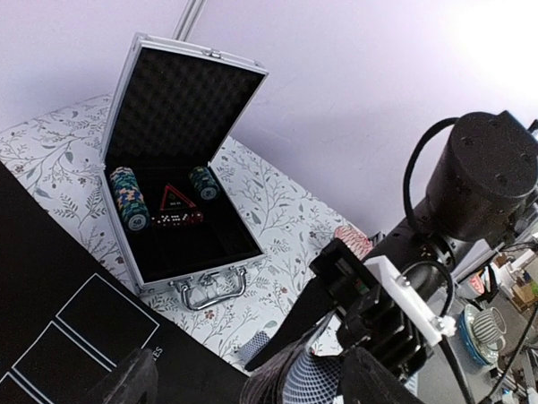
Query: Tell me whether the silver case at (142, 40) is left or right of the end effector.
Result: left
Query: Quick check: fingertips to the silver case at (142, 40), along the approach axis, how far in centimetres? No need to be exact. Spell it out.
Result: twenty-nine centimetres
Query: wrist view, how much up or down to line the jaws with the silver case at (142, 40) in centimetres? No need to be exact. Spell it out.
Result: up: thirteen centimetres
